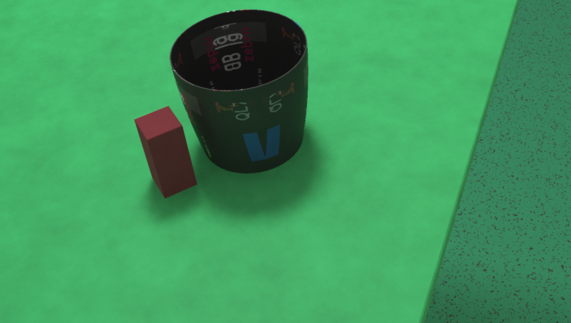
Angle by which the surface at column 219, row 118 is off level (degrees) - 86°
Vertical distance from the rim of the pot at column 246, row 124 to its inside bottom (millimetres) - 138 mm
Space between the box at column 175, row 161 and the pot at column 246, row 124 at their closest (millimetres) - 18 mm
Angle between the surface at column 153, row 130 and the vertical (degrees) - 90°
